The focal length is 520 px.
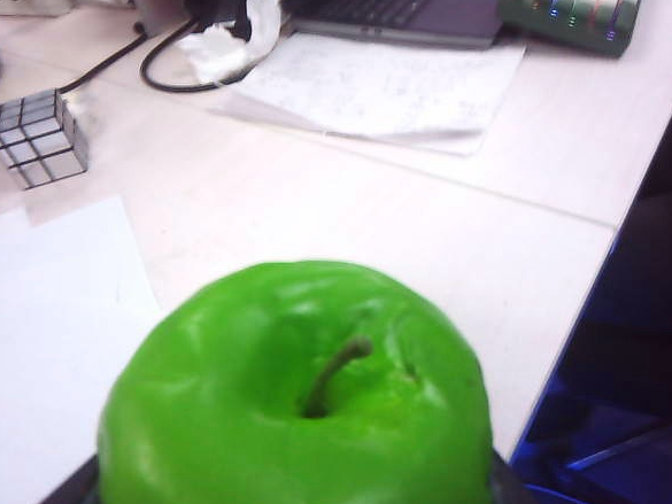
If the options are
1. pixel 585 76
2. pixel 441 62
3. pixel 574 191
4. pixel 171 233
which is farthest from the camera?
pixel 441 62

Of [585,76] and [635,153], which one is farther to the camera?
[585,76]

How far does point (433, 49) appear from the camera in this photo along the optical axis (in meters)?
0.546

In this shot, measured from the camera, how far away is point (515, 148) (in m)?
0.413

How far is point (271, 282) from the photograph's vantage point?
105 mm

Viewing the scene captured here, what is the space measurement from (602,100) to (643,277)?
9.46 inches

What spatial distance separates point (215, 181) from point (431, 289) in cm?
21.4

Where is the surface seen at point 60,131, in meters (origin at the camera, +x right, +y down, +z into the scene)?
(-0.235, -0.103, 0.451)

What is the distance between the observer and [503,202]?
0.371 meters

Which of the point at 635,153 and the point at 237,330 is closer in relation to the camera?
the point at 237,330

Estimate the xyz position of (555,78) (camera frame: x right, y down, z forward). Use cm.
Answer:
(20.3, -16.1, 47.8)

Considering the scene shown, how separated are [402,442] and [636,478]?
1.007 meters

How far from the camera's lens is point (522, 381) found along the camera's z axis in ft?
0.895

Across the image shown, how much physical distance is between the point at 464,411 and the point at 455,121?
389 millimetres

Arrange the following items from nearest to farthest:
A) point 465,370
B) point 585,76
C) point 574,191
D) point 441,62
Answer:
point 465,370, point 574,191, point 585,76, point 441,62

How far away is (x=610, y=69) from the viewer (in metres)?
0.477

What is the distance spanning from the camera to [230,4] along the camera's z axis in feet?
2.107

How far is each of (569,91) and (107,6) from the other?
68.2cm

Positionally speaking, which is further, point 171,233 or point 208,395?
point 171,233

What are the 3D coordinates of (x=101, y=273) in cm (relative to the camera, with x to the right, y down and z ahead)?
(-16.8, 1.6, 38.0)

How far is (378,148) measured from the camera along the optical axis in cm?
43.9

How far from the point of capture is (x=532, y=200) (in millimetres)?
368

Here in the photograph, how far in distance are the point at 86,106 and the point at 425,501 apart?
0.599 m
